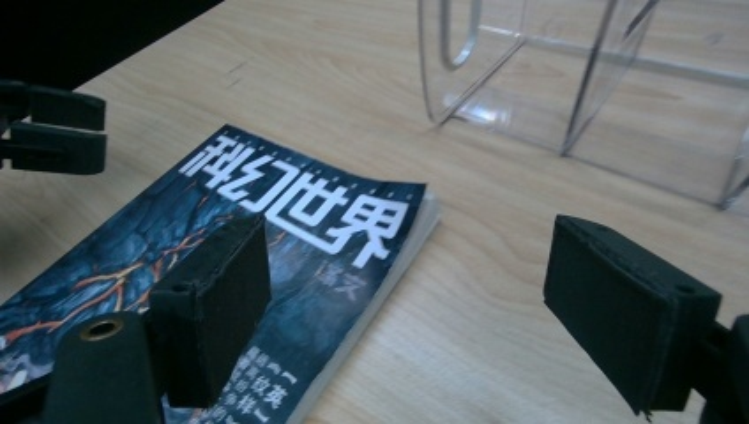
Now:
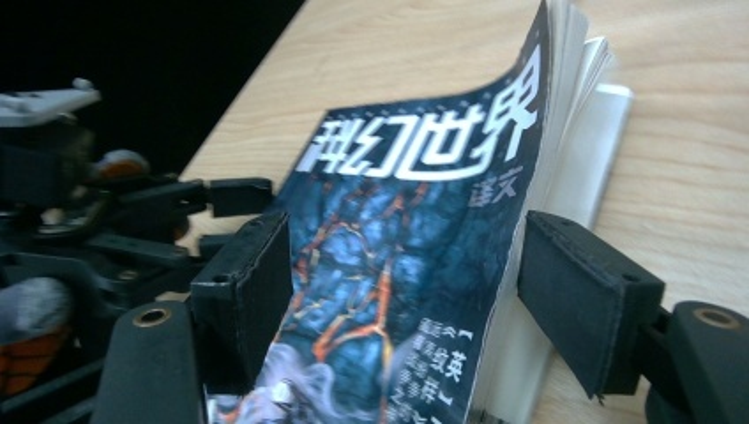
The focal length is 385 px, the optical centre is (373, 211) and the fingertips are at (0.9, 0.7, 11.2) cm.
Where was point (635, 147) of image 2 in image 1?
[422, 262]
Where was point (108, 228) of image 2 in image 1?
out of view
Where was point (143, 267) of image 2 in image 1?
out of view
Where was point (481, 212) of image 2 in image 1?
[323, 289]
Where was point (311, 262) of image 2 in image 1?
[168, 265]
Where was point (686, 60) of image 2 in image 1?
[470, 215]
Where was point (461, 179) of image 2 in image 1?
[314, 246]
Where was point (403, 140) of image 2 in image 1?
[281, 186]
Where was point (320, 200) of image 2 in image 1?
[194, 210]
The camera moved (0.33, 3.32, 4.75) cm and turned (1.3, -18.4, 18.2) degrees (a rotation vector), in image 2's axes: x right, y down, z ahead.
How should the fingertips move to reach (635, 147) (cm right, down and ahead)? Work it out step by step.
Match in image 1: (422, 262)
Lens distortion: small
Without the rotation = (422, 262) rotated by (-1.3, 18.4, -18.2) degrees = (573, 236)
Disparity in y = 236 − 147 = 89 px
Pixels from centre = 236 − 211 = 25 px
Depth = (focal length × move down − pixels from centre × move ahead) ÷ disparity = (385 × 3.32 − 25 × 4.75) ÷ 89 = (1278.2 − 118.75) ÷ 89 = 1159.45 ÷ 89 = 13.0 cm
Right of the camera = (x − centre x) × depth ÷ focal length = (635 − 373) × 13.0 ÷ 385 = 8.8 cm
Down from the camera = (y − centre y) × depth ÷ focal length = (147 − 211) × 13.0 ÷ 385 = -2.2 cm
Offset = (right, down, depth) − fingertips = (8.8, -2.2, 13.0) − (0.9, 0.7, 11.2) = (7.9, -2.9, 1.8) cm
Between the fingers? no
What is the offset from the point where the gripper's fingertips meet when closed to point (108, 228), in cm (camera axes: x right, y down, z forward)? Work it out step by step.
Match in image 1: out of view, so can't triangulate
Depth ≈ 19.5 cm
Right of the camera ≈ -13.6 cm
Down from the camera ≈ 0.9 cm
Offset = (right, down, depth) − fingertips = (-13.6, 0.9, 19.5) − (0.9, 0.7, 11.2) = (-14.5, 0.2, 8.3) cm
Between the fingers? no
